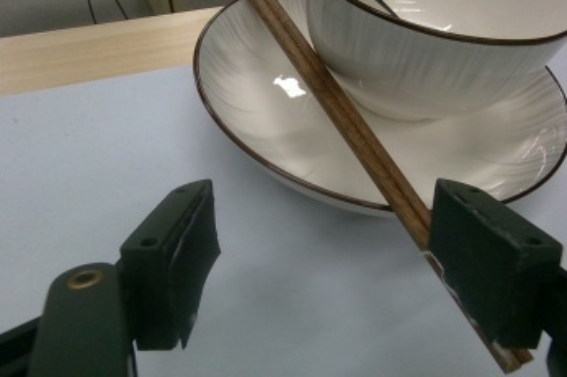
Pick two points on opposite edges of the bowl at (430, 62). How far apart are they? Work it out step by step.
Actual span ~ 9.0 cm
Edges: (317, 53), (554, 53)
Span in the image = 554 - 317 = 237 px
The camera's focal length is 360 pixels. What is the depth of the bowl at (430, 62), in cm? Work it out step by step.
Distance from the camera = focal length * actual span / span in the image = 360 * 9.0 / 237 = 13.7 cm
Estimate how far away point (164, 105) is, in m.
0.191
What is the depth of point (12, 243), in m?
0.138
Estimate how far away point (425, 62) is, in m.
0.125
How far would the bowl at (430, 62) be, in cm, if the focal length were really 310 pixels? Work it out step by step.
Distance from the camera = focal length * actual span / span in the image = 310 * 9.0 / 237 = 11.8 cm
